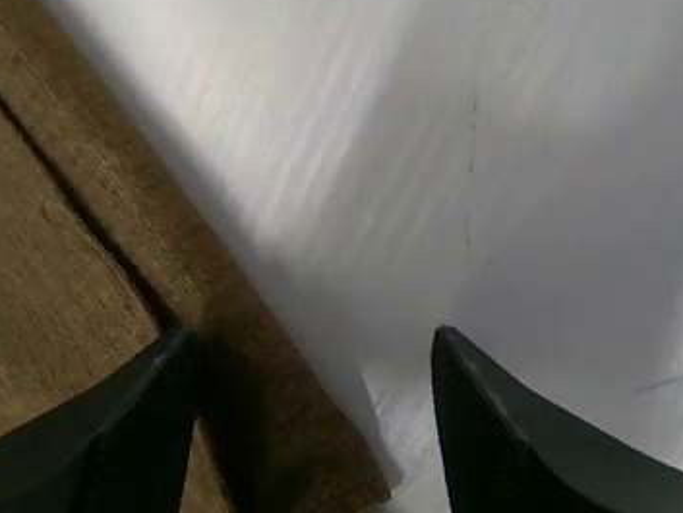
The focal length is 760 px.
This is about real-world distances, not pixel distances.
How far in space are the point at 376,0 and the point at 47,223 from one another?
84 millimetres

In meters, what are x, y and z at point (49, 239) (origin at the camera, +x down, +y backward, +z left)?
(-0.004, -0.163, 0.063)

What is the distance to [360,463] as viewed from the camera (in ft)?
0.520

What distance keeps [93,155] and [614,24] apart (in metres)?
0.101

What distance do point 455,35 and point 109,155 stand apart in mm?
73

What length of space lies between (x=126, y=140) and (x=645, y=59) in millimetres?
100

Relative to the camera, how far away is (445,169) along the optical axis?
5.60 inches

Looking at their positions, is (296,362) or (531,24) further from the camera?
(296,362)

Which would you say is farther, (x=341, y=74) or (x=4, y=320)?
(x=4, y=320)

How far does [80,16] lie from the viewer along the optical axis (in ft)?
0.527

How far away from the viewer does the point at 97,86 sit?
15.6 cm

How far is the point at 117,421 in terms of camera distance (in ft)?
0.305

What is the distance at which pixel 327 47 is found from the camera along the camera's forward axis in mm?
144

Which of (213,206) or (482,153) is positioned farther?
(213,206)

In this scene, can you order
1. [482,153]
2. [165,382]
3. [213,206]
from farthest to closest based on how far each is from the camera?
1. [213,206]
2. [482,153]
3. [165,382]

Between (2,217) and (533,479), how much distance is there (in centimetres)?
13.4

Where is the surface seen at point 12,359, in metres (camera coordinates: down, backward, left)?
(0.024, -0.174, 0.076)

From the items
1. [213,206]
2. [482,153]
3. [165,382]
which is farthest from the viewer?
[213,206]

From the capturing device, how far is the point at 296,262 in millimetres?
158

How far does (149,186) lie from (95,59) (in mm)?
32

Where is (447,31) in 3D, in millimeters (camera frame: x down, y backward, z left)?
(-40, -136, -19)

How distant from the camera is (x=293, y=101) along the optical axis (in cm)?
14.9

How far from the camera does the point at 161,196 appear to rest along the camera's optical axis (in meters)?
0.155
